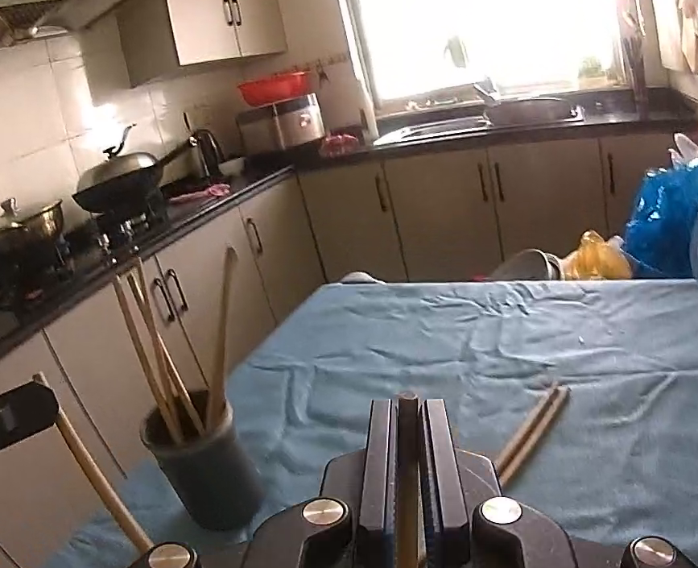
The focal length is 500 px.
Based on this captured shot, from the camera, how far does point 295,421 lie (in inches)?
20.02

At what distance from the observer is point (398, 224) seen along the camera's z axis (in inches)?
69.35

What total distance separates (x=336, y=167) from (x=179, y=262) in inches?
27.85

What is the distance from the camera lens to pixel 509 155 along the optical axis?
4.849ft

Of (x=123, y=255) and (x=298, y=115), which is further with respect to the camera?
(x=298, y=115)

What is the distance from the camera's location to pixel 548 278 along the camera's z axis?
2.836 ft

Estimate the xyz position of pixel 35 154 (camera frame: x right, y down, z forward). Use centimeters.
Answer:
(-107.7, -43.3, 139.9)

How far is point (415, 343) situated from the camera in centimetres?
59.8

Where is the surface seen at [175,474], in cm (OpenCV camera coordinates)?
(-14.1, 15.0, 35.9)

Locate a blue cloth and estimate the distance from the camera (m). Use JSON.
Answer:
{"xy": [656, 461], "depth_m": 0.328}

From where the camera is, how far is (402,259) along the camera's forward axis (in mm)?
1823

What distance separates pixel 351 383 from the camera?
55.0cm

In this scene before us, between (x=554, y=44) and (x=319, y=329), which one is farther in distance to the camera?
(x=554, y=44)

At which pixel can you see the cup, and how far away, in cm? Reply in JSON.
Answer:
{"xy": [202, 473], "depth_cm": 35.8}

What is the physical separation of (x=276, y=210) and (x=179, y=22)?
0.82m

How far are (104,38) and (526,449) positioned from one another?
6.520ft

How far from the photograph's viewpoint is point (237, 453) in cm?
38.2

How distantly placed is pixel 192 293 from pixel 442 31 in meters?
1.56

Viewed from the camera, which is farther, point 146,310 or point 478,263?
point 478,263
